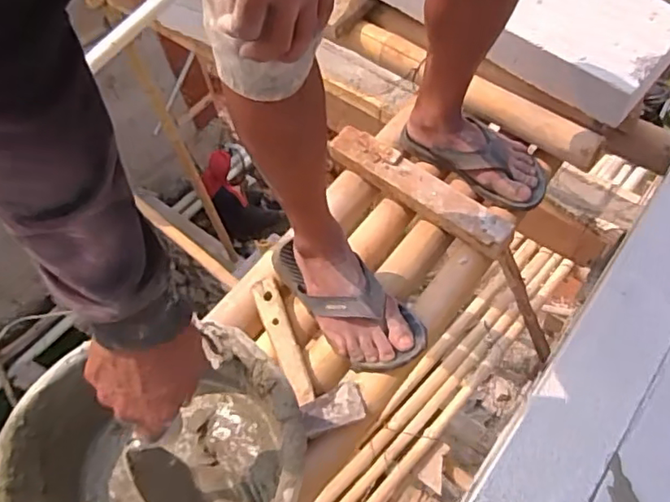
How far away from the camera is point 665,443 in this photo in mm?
429

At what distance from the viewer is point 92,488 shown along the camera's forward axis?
2.090ft

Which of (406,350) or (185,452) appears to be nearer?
(185,452)

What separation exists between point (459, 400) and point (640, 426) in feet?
6.17

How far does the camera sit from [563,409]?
45.1cm

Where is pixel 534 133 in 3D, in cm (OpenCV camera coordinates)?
(30.7, -18.1, 85.7)

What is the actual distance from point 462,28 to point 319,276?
0.36m

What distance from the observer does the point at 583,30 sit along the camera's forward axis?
80.2cm

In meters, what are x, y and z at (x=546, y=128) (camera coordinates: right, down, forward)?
(0.322, -0.187, 0.850)

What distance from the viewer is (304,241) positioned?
0.76 m

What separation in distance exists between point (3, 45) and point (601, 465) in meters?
0.47

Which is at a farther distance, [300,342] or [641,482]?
[300,342]

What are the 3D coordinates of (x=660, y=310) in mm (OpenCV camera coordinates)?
(290, 53, 488)

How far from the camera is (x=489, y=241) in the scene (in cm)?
79.5

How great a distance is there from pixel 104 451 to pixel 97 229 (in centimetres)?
37.4

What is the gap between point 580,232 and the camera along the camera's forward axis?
164.3cm

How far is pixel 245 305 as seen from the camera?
0.82m

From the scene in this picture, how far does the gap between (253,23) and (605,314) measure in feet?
1.25

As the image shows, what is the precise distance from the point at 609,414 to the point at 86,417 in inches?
20.95

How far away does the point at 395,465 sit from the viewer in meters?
2.10

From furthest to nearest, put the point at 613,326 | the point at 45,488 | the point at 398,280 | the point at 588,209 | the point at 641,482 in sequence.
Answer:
1. the point at 588,209
2. the point at 398,280
3. the point at 45,488
4. the point at 613,326
5. the point at 641,482

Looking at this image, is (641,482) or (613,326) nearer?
(641,482)

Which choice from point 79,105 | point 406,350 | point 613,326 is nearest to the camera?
point 79,105
